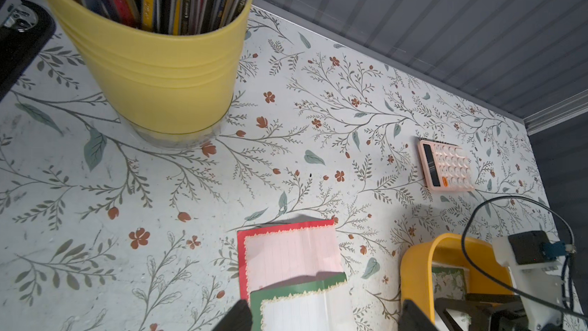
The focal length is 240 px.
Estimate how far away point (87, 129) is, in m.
0.224
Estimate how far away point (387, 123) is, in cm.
41.1
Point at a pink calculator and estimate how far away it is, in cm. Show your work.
Location: (444, 158)
Endpoints: (441, 141), (450, 191)
Size in the image = √((450 − 441)² + (191 − 141)²) = 51 px
Real size ≈ 8.8 cm
Distance = focal length × real size ÷ size in the image = 240 × 8.8 ÷ 51 = 41.4 cm
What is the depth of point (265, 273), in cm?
25.3
